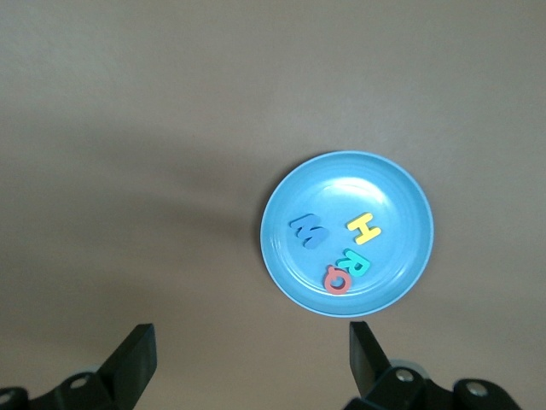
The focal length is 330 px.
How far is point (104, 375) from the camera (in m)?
0.11
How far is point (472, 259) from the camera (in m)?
0.40
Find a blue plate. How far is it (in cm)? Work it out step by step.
Pixel: (347, 232)
Opposite edges: (260, 234), (432, 234)
Apparent size = 432 − 260 = 172 px
Physical size ≈ 19.5 cm
Depth = focal length × physical size ÷ apparent size = 330 × 19.5 ÷ 172 = 37.4 cm
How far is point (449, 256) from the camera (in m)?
0.40
